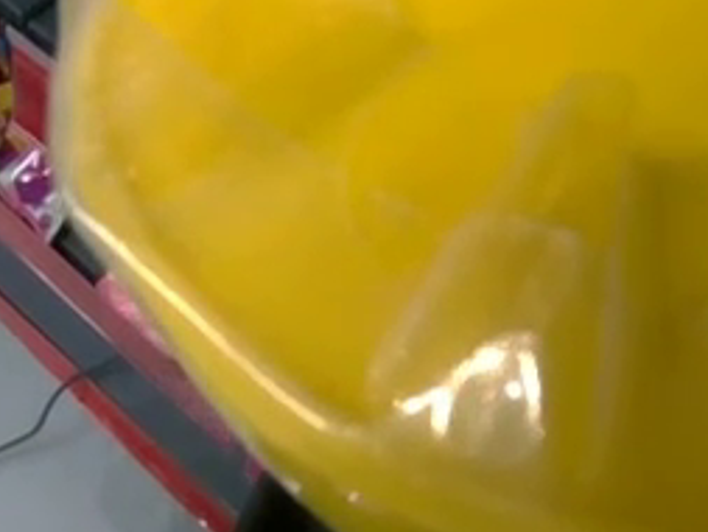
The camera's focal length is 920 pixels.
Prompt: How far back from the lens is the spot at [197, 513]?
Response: Approximately 1.2m

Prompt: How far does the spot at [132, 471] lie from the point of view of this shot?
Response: Approximately 1.3m

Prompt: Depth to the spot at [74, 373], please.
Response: Approximately 1.3m

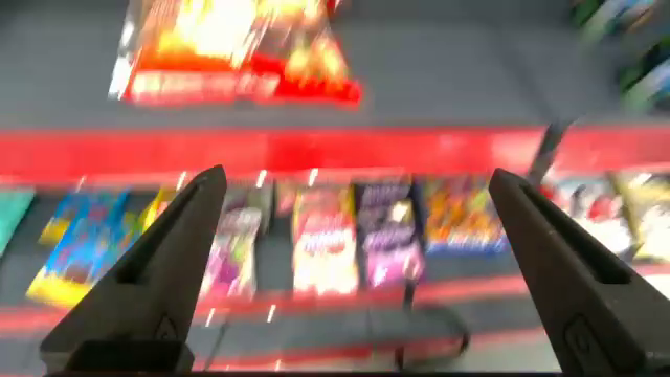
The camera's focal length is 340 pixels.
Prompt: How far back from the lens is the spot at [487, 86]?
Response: Approximately 0.3m

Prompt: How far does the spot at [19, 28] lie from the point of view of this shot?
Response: Approximately 0.3m

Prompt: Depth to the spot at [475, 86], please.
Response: Approximately 0.3m

